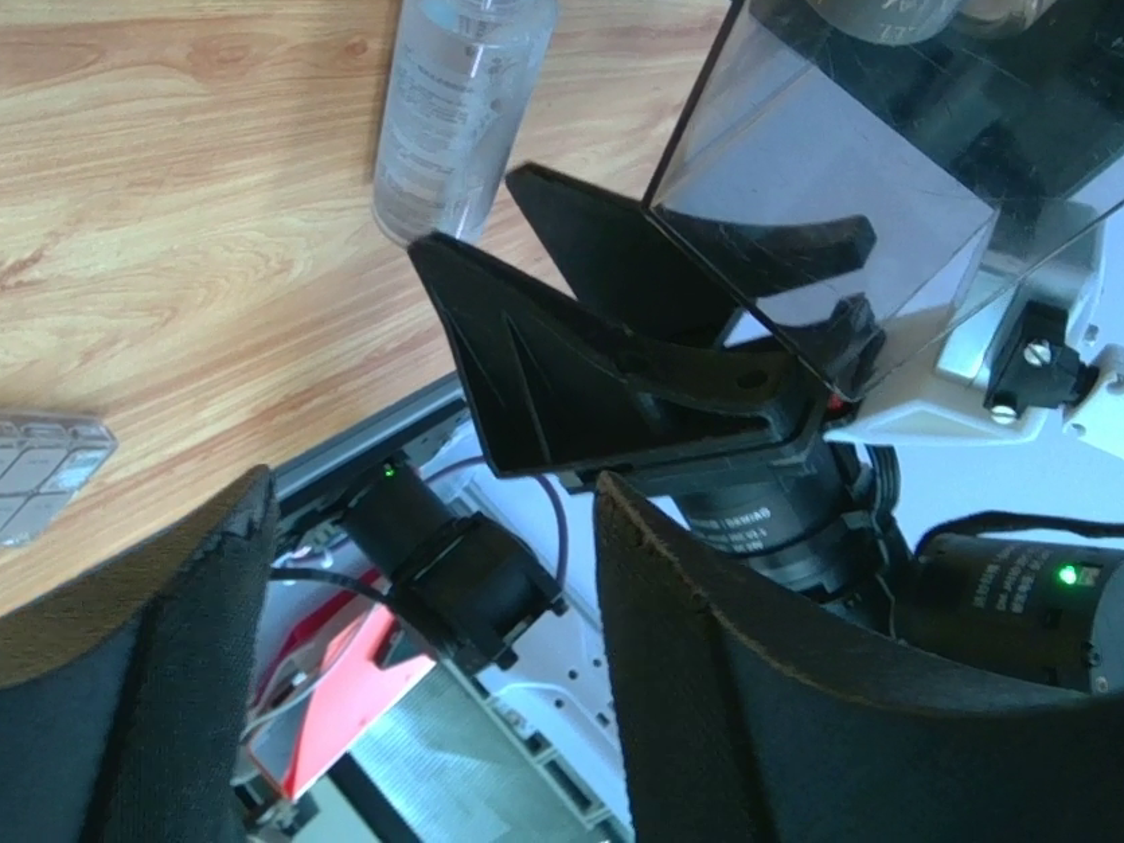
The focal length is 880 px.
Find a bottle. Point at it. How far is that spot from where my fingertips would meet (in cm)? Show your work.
Where the fingertips would meet: pixel (431, 479), depth: about 14.9 cm
Bottle: pixel (480, 11), depth: about 22.7 cm
Forward = object depth - fingertip depth = 22.7 - 14.9 = 7.8 cm
Right of the fingertips: about 1.2 cm
Down from the fingertips: about -11.2 cm
Straight-line distance = sqrt(forward^2 + right^2 + down^2) = sqrt(7.8^2 + 1.2^2 + (-11.2)^2) = 13.7 cm
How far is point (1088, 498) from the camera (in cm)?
58.0
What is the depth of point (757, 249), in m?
0.217
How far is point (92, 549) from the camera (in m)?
0.371
